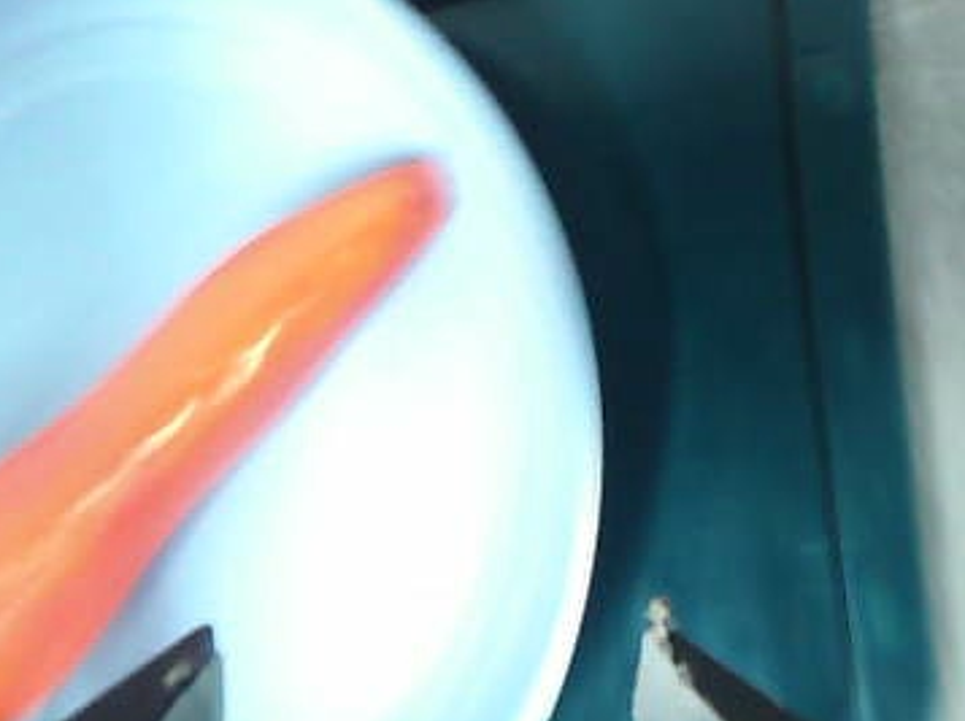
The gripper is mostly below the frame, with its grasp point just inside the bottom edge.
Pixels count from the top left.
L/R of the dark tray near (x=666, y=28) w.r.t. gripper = right
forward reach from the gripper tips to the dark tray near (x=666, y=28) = 0.099 metres
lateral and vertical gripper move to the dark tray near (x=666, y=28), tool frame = 0.036 metres to the right; 0.061 metres up
